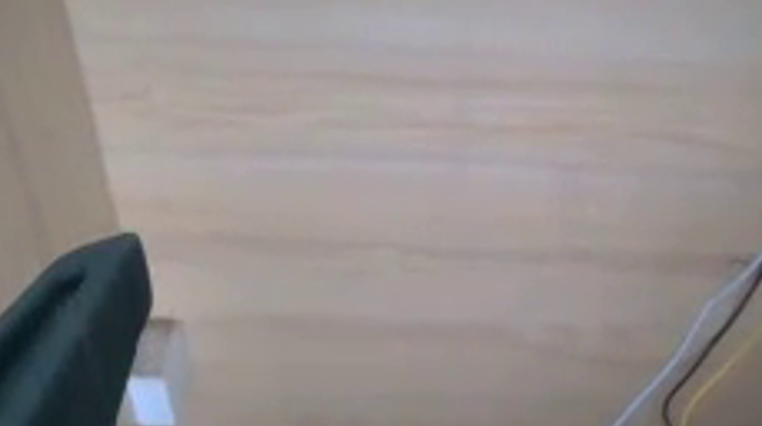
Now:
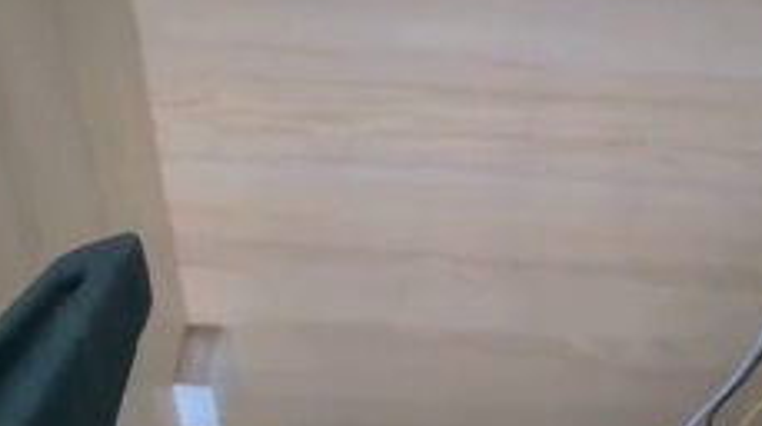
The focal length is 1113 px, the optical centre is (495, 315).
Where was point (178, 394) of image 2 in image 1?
[132, 388]
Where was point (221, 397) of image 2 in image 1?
[175, 391]
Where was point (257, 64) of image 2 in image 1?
[191, 55]
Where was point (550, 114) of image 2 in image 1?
[484, 100]
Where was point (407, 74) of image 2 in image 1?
[339, 63]
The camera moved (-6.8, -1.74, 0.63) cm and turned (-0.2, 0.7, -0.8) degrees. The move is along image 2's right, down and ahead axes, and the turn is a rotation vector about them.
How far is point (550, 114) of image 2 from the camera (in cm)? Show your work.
In image 1: (484, 100)
Lens distortion: small
Corrected for the turn = (484, 100) rotated by (0.2, -0.7, 0.8) degrees = (473, 96)
Parallax in x = 473 - 550 = -77 px
Pixels from centre = 473 - 495 = -22 px
Depth = (focal length · move right - pixels from centre · move ahead) / parallax = (1113 · (-6.8) - (-22) · 0.63) / (-77) = (-7568.4 - (-13.86)) / (-77) = -7554.54 / (-77) = 98.1 cm
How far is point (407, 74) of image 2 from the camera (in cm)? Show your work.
In image 1: (339, 63)
Lens distortion: small
Corrected for the turn = (339, 63) rotated by (0.2, -0.7, 0.8) degrees = (329, 56)
Parallax in x = 329 - 407 = -78 px
Pixels from centre = 329 - 495 = -166 px
Depth = (focal length · move right - pixels from centre · move ahead) / parallax = (1113 · (-6.8) - (-166) · 0.63) / (-78) = (-7568.4 - (-104.58)) / (-78) = -7463.82 / (-78) = 95.7 cm
